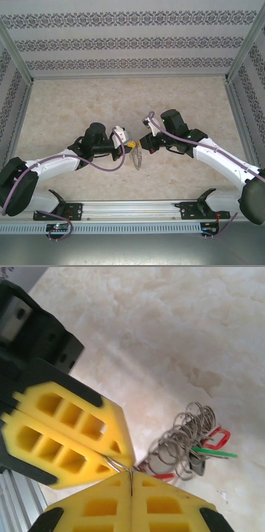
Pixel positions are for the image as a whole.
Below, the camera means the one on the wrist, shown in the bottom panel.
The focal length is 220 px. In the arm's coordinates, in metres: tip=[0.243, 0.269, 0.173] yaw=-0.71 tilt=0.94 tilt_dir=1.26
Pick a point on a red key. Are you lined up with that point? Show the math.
Red key: pixel (219, 437)
Going straight down, the gripper lands at: (205, 487)
Offset right in the picture ~ 0.022 m
Offset up in the picture ~ 0.050 m
Picture right, in the arm's axes = (cos(yaw), sin(yaw)) = (cos(-0.71), sin(-0.71)) = (0.758, -0.652)
Picture up, in the arm's axes = (-sin(yaw), cos(yaw)) = (0.652, 0.758)
Move = offset right * picture right + offset up * picture up = 0.022 * (0.758, -0.652) + 0.050 * (0.652, 0.758) = (0.049, 0.024) m
Goal = tip + move = (0.243, 0.269) + (0.049, 0.024) = (0.292, 0.293) m
Length of the move = sqrt(0.049**2 + 0.024**2) = 0.055 m
Lined up (within 0.02 m)? 0.055 >= 0.02, so no
